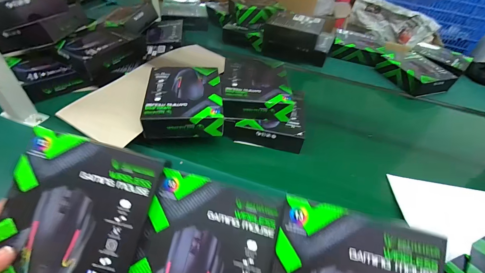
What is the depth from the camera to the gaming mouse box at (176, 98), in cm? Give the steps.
Edge pixels: (143, 103), (222, 102)
Physical size across the view ≈ 17.6 cm
Apparent size = sqrt((222 - 143)^2 + (103 - 102)^2) = 79 px
Focal length ≈ 240 px
Distance from the camera = focal length * physical size / apparent size = 240 * 17.6 / 79 = 53.5 cm
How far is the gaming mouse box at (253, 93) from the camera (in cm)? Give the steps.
Edge pixels: (222, 90), (292, 91)
Physical size across the view ≈ 16.9 cm
Apparent size = sqrt((292 - 222)^2 + (91 - 90)^2) = 70 px
Distance from the camera = focal length * physical size / apparent size = 240 * 16.9 / 70 = 57.9 cm
